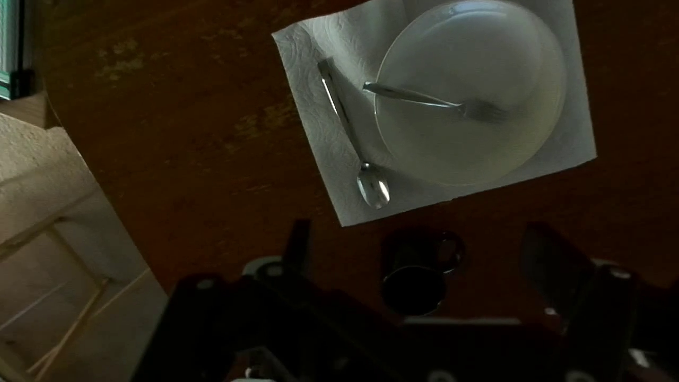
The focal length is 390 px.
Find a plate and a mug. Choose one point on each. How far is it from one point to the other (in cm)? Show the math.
Plate: at (467, 151), depth: about 50.1 cm
Mug: at (414, 289), depth: about 51.9 cm
Difference across the image: about 19.3 cm
Depth difference = 51.9 - 50.1 = 1.8 cm
Straight-line distance = sqrt(difference across the image^2 + depth difference^2) = sqrt(19.3^2 + 1.8^2) = 19.4 cm
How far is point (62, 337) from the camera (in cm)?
178.4
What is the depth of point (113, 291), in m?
1.648
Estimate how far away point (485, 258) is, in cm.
57.7
